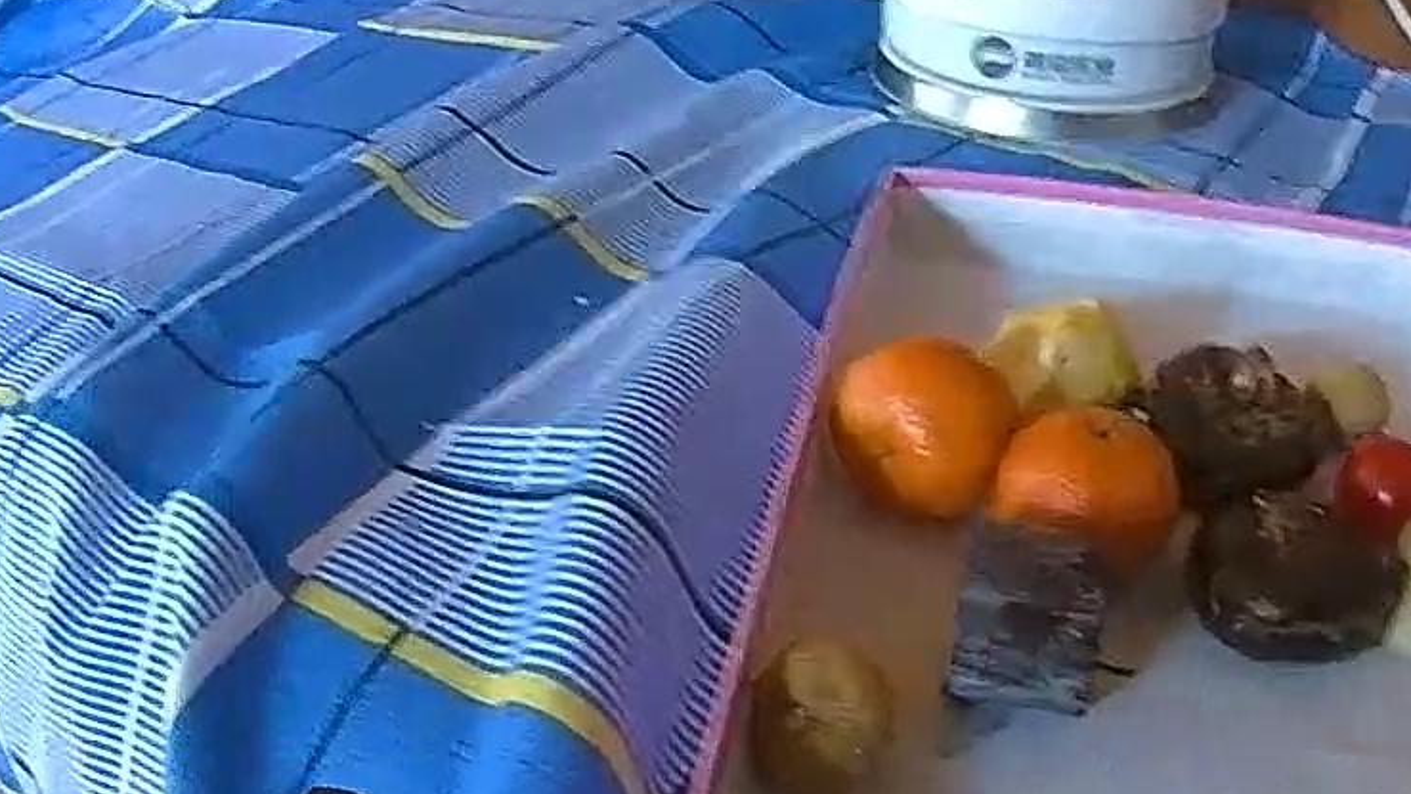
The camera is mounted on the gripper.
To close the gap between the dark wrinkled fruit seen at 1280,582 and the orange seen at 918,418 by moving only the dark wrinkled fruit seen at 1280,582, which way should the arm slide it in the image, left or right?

left

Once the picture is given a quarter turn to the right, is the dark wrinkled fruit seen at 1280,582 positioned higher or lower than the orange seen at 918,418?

lower

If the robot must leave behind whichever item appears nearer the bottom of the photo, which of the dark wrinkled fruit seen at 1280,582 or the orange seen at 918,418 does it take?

the orange

